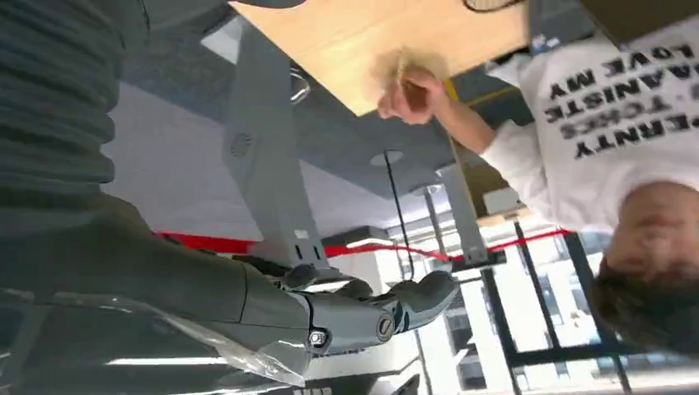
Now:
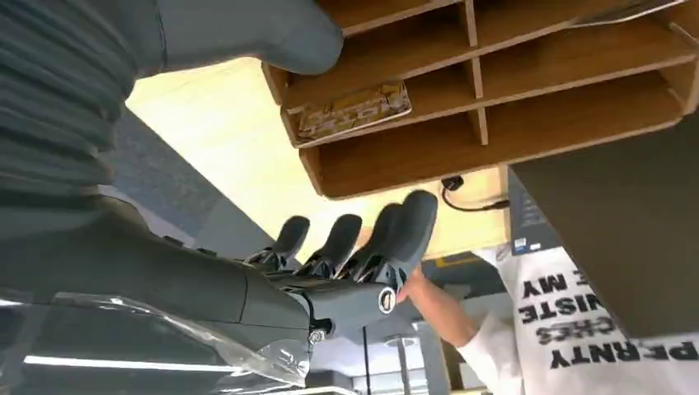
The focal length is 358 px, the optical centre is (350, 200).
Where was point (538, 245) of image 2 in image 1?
[556, 40]
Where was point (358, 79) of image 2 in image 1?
out of view
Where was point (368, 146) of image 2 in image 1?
out of view
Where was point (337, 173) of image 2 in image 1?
out of view
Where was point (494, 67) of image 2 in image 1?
out of view
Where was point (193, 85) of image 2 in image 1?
out of view
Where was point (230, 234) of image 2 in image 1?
[255, 106]
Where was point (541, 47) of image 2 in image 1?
out of view
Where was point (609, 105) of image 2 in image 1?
out of view
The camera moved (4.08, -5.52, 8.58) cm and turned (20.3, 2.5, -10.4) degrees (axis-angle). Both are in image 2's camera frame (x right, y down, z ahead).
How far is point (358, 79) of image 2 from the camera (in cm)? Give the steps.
In image 1: out of view, so can't triangulate
Estimated depth: about 19.3 cm
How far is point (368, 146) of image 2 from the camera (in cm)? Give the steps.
In image 1: out of view, so can't triangulate
Estimated depth: about 23.5 cm
